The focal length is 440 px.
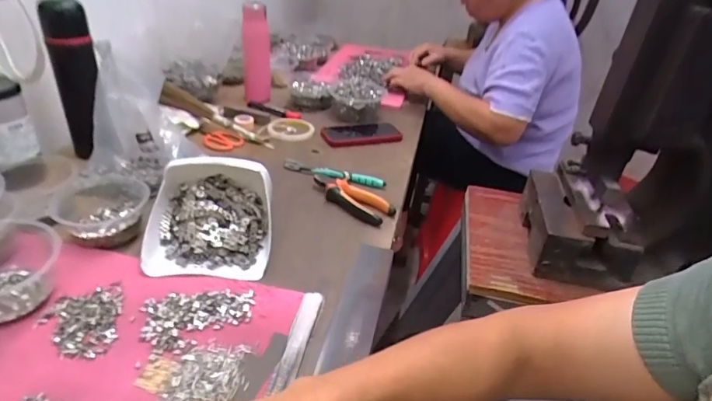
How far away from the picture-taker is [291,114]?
989 mm

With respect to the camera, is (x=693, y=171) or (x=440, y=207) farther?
(x=440, y=207)

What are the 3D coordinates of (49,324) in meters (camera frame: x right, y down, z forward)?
(-0.310, 0.125, 0.445)

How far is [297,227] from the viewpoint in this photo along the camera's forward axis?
61.0 cm

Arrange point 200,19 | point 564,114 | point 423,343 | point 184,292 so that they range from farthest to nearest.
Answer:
point 564,114
point 200,19
point 184,292
point 423,343

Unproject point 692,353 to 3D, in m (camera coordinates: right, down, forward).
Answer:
(0.205, 0.093, 0.268)

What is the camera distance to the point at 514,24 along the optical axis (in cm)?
112.7

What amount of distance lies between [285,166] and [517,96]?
62.4 cm

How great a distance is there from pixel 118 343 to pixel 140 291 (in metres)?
0.071

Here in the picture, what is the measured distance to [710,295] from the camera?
266 mm

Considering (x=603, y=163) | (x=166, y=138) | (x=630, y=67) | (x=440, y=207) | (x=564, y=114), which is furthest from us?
(x=440, y=207)

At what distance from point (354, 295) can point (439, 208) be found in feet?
3.043

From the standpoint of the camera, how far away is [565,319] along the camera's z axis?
360mm

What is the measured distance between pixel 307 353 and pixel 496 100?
84.0cm

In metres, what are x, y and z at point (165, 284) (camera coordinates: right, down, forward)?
(-0.220, 0.097, 0.510)

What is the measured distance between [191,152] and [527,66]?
802mm

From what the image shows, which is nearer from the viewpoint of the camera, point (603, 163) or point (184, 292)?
point (184, 292)

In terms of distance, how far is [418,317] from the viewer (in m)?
0.970

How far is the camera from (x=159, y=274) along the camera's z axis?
0.524 meters

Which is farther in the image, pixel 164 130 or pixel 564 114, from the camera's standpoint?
pixel 564 114

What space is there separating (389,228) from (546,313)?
311 mm

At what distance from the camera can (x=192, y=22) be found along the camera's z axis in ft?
3.126

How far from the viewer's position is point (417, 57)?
1.409 metres
